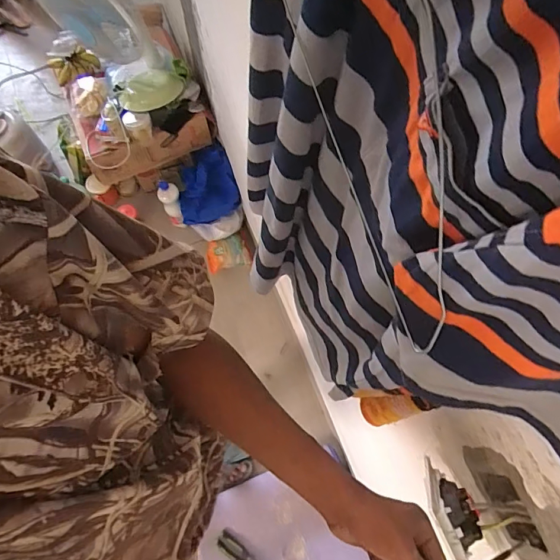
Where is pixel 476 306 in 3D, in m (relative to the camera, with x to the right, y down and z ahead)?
(0.096, 0.013, 0.214)

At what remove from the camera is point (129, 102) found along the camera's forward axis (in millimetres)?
1257

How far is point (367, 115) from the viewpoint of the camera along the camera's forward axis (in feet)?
0.975

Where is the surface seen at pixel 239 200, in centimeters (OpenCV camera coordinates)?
(-15.2, -29.2, 154.0)

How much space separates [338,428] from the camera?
3.723 feet

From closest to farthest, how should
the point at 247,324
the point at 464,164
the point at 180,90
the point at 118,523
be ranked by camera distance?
the point at 464,164
the point at 118,523
the point at 180,90
the point at 247,324

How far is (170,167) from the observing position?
4.973ft

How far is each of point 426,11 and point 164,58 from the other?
4.733 feet

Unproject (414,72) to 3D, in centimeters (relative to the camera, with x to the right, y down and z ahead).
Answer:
(7.7, -11.9, 24.4)

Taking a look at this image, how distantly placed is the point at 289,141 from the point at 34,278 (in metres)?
0.267

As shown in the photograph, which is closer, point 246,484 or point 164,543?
point 164,543

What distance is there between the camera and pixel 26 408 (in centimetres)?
20.1

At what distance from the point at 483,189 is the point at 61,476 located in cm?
27.4

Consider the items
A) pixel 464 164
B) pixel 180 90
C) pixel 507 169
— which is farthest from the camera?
pixel 180 90

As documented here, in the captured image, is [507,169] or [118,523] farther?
[118,523]

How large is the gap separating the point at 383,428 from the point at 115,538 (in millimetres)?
865

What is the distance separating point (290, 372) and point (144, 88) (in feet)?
3.363

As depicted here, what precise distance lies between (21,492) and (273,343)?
1282 millimetres

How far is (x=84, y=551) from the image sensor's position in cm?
27.4

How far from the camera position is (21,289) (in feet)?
0.616

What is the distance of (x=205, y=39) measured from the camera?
116.1 cm

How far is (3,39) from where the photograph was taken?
1918 millimetres

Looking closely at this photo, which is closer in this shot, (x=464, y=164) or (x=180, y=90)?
(x=464, y=164)
